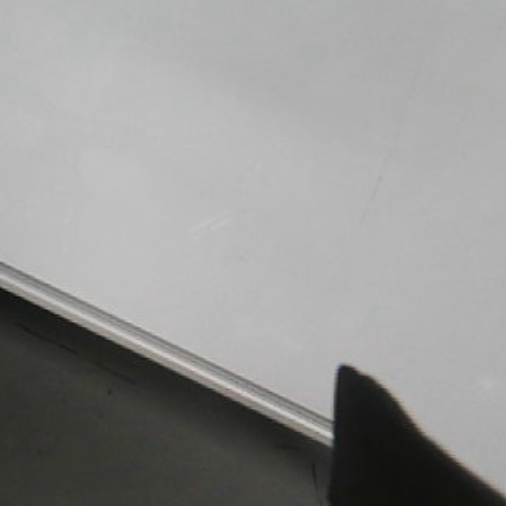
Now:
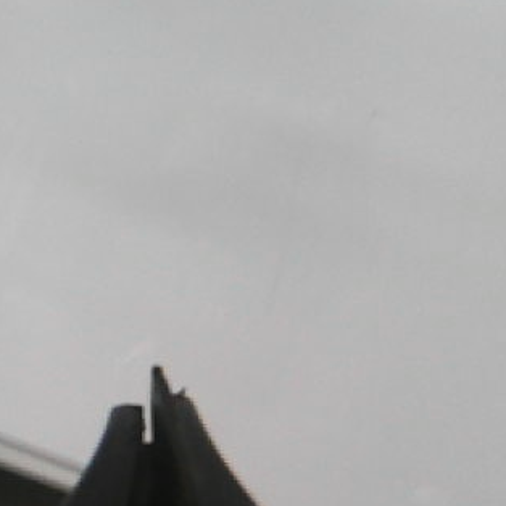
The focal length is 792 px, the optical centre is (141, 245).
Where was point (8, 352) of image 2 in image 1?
[95, 231]
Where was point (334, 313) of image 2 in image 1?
[432, 221]
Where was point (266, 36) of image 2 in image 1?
out of view
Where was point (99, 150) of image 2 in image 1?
[201, 34]
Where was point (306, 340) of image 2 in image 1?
[399, 246]
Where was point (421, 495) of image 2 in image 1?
[497, 405]
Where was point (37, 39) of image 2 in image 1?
out of view
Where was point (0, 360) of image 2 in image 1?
[86, 238]
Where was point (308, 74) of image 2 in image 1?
out of view
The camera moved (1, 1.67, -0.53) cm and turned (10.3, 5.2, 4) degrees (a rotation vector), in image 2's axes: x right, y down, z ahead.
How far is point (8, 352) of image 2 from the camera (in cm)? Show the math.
In image 1: (95, 231)
Lens distortion: small
With the camera's turn undone = (95, 231) rotated by (-10.3, -5.2, -4) degrees = (25, 381)
Shift in y = 381 - 352 = 29 px
Pixels from centre = 381 - 245 = 136 px
Depth = (focal length · move down - pixels from centre · move ahead) / shift = (792 · 1.67 - 136 · (-0.53)) / 29 = (1322.64 - (-72.08)) / 29 = 1394.72 / 29 = 48.1 cm
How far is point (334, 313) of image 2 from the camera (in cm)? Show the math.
In image 1: (432, 221)
Lens distortion: small
With the camera's turn undone = (432, 221) rotated by (-10.3, -5.2, -4) degrees = (357, 345)
Shift in y = 345 - 313 = 32 px
Pixels from centre = 345 - 245 = 100 px
Depth = (focal length · move down - pixels from centre · move ahead) / shift = (792 · 1.67 - 100 · (-0.53)) / 32 = (1322.64 - (-53)) / 32 = 1375.64 / 32 = 43.0 cm
